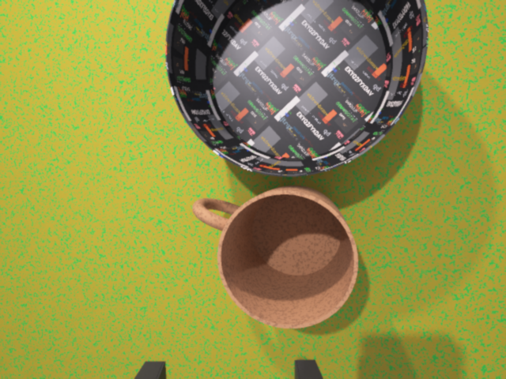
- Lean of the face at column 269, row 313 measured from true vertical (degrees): 0 degrees
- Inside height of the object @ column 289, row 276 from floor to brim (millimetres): 100mm
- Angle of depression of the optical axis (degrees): 78 degrees
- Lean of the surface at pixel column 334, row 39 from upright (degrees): 90 degrees
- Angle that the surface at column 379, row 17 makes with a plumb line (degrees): 16 degrees
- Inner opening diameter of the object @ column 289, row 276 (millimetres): 90mm
